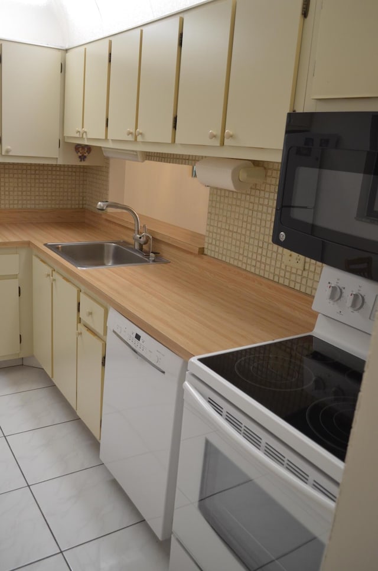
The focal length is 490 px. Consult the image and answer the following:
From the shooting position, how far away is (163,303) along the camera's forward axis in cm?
198

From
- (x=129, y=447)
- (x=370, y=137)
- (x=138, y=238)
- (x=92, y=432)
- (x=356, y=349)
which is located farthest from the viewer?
(x=138, y=238)

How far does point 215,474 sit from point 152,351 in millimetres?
507

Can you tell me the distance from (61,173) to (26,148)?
0.50 m

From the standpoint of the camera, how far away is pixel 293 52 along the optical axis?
1.50m

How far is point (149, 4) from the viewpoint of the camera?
2.38 meters

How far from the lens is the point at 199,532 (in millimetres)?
1445

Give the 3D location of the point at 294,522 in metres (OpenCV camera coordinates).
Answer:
(0.23, 0.53, 1.09)

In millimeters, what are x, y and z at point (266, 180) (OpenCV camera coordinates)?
(331, -452, 2094)

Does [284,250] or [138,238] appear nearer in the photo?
[284,250]

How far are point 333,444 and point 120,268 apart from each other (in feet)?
5.31

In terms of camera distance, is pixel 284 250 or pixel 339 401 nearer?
pixel 339 401

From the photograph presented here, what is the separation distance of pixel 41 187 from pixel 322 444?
306 cm

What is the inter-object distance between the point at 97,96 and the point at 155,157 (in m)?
0.46

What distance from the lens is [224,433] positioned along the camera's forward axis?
1285 mm

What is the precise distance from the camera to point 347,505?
0.51m

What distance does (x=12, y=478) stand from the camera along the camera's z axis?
2180 mm

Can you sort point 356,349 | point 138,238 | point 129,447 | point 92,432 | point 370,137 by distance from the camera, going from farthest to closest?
point 138,238 → point 92,432 → point 129,447 → point 356,349 → point 370,137

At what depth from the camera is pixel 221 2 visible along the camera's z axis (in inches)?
70.2

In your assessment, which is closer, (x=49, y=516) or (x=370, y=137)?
(x=370, y=137)

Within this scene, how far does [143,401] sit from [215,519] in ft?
1.80

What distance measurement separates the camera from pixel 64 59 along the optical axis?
3.12m

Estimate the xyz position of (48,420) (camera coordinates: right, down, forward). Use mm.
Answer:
(-765, 732, 2648)
